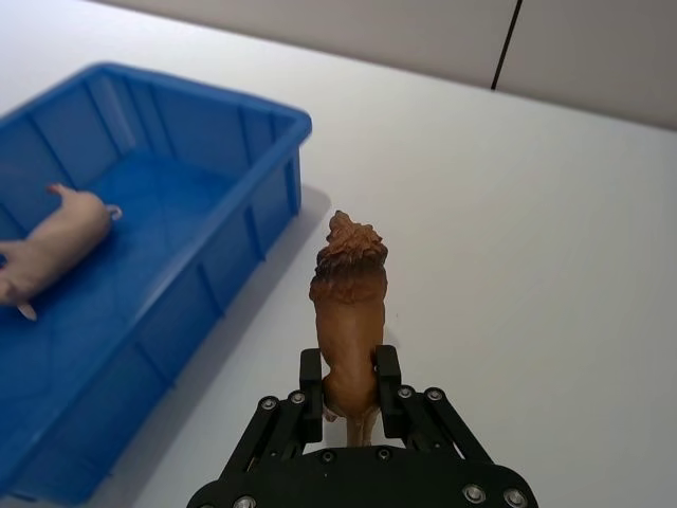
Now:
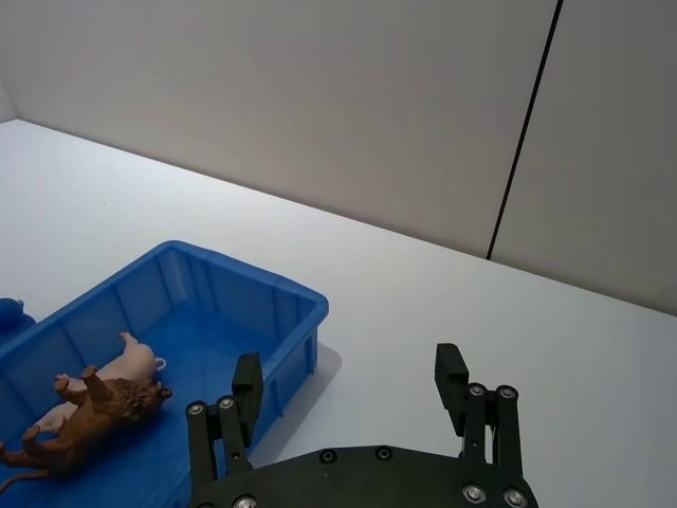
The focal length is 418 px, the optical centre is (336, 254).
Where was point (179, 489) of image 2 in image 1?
[137, 328]
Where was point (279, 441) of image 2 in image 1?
[262, 291]
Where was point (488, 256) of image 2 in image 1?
[493, 86]
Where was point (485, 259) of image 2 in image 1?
[489, 90]
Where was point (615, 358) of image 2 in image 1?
[639, 183]
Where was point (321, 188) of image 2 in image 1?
[290, 18]
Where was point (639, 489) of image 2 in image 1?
[668, 306]
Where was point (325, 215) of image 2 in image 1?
[297, 52]
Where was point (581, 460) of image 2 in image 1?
[606, 284]
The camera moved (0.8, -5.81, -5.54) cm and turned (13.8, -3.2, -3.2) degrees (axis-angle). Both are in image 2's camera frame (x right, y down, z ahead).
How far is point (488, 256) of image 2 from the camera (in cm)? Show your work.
Match in image 1: (493, 86)
Lens distortion: small
Corrected for the turn = (493, 86) rotated by (-13.8, 3.2, 3.2) degrees = (516, 201)
Shift in y = 201 − 256 = -55 px
Pixels from centre = 201 − 254 = -53 px
Depth = (focal length × move down − pixels from centre × move ahead) ÷ shift = (418 × (-5.81) − (-53) × (-5.54)) ÷ (-55) = (-2428.58 − 293.62) ÷ (-55) = -2722.2 ÷ (-55) = 49.5 cm
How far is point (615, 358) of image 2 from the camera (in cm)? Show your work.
Match in image 1: (639, 183)
Lens distortion: small
Corrected for the turn = (639, 183) rotated by (-13.8, 3.2, 3.2) degrees = (675, 302)
Shift in x = 675 − 615 = 60 px
Pixels from centre = 675 − 336 = 339 px
Depth = (focal length × move right − pixels from centre × move ahead) ÷ shift = (418 × 0.8 − 339 × (-5.54)) ÷ 60 = (334.4 − (-1878.06)) ÷ 60 = 2212.46 ÷ 60 = 36.9 cm
